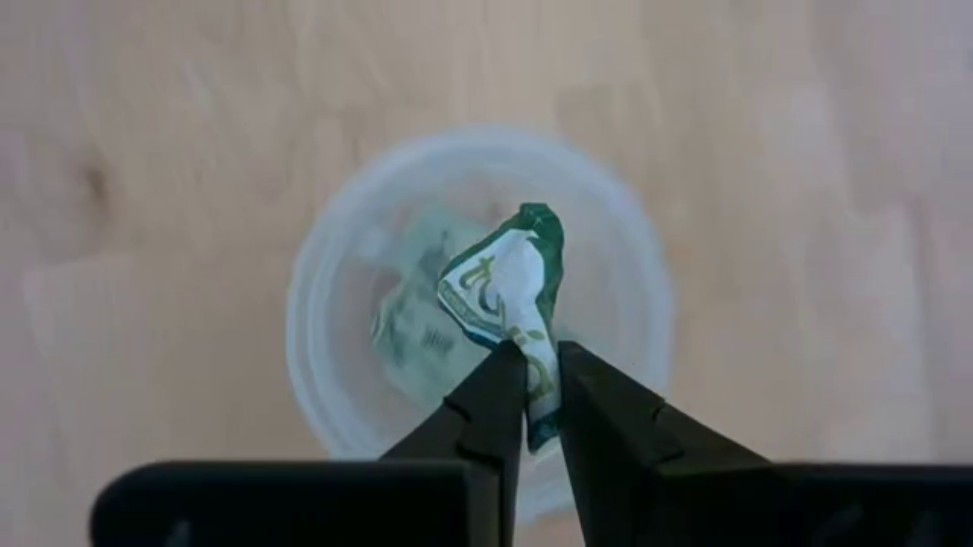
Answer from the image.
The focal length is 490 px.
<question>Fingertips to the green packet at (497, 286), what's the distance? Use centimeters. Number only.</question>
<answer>2</answer>
